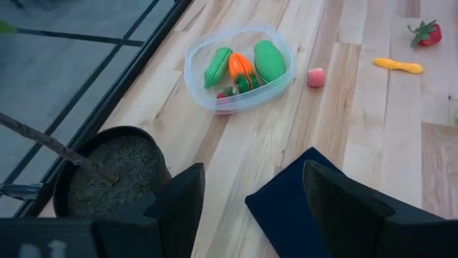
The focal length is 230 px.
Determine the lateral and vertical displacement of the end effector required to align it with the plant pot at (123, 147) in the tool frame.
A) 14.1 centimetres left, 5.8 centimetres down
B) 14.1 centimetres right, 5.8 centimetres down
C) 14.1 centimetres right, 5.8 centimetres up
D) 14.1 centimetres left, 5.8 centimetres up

A)

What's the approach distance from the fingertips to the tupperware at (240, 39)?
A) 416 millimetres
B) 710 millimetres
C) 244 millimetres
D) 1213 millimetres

A)

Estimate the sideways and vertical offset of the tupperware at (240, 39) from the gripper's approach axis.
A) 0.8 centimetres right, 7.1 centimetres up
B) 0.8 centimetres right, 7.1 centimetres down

A)

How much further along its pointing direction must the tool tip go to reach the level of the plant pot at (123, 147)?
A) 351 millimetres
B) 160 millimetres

B)

